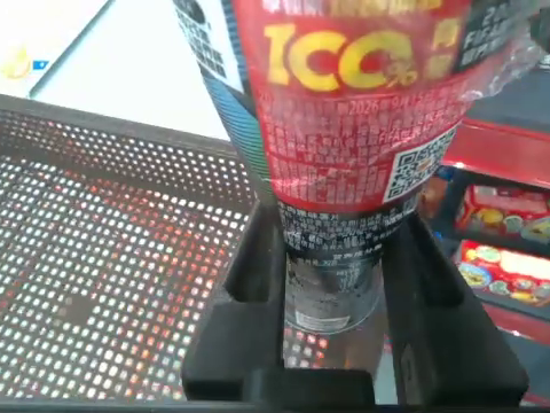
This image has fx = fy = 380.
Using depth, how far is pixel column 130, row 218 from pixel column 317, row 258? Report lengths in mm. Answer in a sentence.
distance from pixel column 130, row 218 to pixel column 317, row 258 is roughly 371 millimeters

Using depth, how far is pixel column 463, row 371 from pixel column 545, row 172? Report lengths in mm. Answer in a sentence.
distance from pixel column 463, row 371 to pixel column 545, row 172 is roughly 285 millimeters

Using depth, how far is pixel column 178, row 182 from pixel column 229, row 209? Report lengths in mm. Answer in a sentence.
distance from pixel column 178, row 182 to pixel column 229, row 209 is roughly 61 millimeters

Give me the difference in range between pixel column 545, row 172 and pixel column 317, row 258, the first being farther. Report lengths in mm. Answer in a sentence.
The camera's distance to pixel column 545, row 172 is greater than its distance to pixel column 317, row 258 by 191 millimeters.

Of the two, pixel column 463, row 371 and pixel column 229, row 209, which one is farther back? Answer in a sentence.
Looking at pixel column 463, row 371 and pixel column 229, row 209, the one further back is pixel column 229, row 209.

